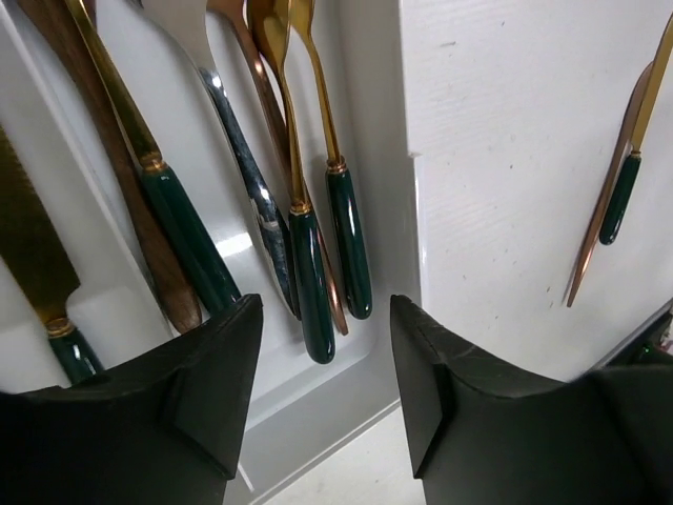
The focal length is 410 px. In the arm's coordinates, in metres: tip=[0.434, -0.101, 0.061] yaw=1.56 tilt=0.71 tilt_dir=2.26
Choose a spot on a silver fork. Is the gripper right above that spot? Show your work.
Silver fork: pixel (181, 18)
Where the gripper would land: (280, 266)
Error right in the picture ≈ -0.026 m
Error up in the picture ≈ 0.092 m
Picture right, in the arm's axes = (cos(yaw), sin(yaw)) = (cos(1.56), sin(1.56)) = (0.011, 1.000)
Picture up, in the arm's axes = (-sin(yaw), cos(yaw)) = (-1.000, 0.011)
Move = error right × picture right + error up × picture up = -0.026 × (0.011, 1.000) + 0.092 × (-1.000, 0.011) = (-0.092, -0.025) m
New position = tip + move = (0.434, -0.101) + (-0.092, -0.025) = (0.342, -0.126) m
Length of the move = √((-0.092)² + (-0.025)²) = 0.095 m
Lined up (within 0.02 m)? 0.095 ≥ 0.02, so no
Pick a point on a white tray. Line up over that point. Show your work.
White tray: pixel (309, 407)
Where the gripper would land: (280, 266)
Error right in the picture ≈ 0.011 m
Error up in the picture ≈ -0.090 m
Picture right, in the arm's axes = (cos(yaw), sin(yaw)) = (cos(1.56), sin(1.56)) = (0.011, 1.000)
Picture up, in the arm's axes = (-sin(yaw), cos(yaw)) = (-1.000, 0.011)
Move = error right × picture right + error up × picture up = 0.011 × (0.011, 1.000) + (-0.090) × (-1.000, 0.011) = (0.090, 0.010) m
New position = tip + move = (0.434, -0.101) + (0.090, 0.010) = (0.524, -0.091) m
Length of the move = √(0.090² + 0.010²) = 0.091 m
Lined up before moving (within 0.02 m)? 0.091 ≥ 0.02, so no
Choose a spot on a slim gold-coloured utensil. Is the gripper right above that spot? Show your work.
Slim gold-coloured utensil: pixel (590, 241)
Where the gripper would land: (280, 266)
Error right in the picture ≈ 0.305 m
Error up in the picture ≈ -0.068 m (measured in the arm's xy plane; from this camera angle, the point appears above the landing spot)
Picture right, in the arm's axes = (cos(yaw), sin(yaw)) = (cos(1.56), sin(1.56)) = (0.011, 1.000)
Picture up, in the arm's axes = (-sin(yaw), cos(yaw)) = (-1.000, 0.011)
Move = error right × picture right + error up × picture up = 0.305 × (0.011, 1.000) + (-0.068) × (-1.000, 0.011) = (0.071, 0.304) m
New position = tip + move = (0.434, -0.101) + (0.071, 0.304) = (0.505, 0.203) m
Length of the move = √(0.071² + 0.304²) = 0.312 m
Lined up (within 0.02 m)? 0.312 ≥ 0.02, so no
